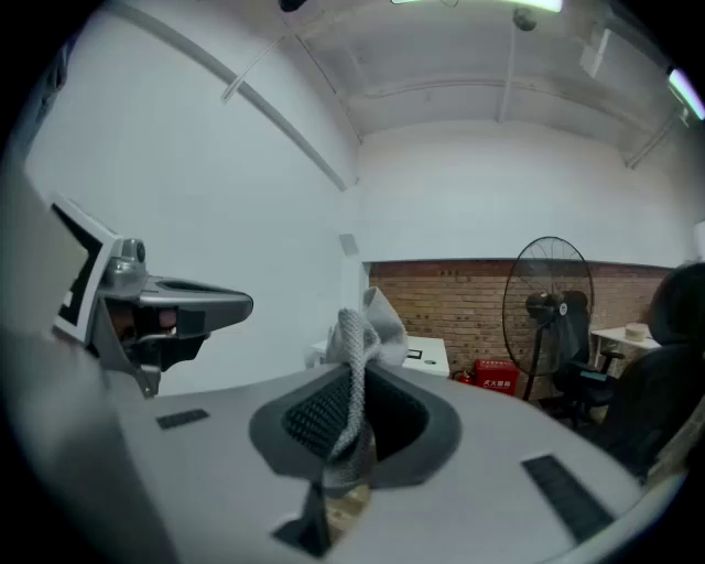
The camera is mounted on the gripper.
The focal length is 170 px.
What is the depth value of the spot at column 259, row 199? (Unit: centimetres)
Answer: 75.2 cm
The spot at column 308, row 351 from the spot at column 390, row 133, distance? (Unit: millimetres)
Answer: 2438 mm
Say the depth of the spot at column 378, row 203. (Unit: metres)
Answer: 1.576 m
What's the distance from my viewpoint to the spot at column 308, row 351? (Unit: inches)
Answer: 43.3 in
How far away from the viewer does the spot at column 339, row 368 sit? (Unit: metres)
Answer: 0.090 m
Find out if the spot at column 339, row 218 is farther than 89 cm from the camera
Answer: Yes
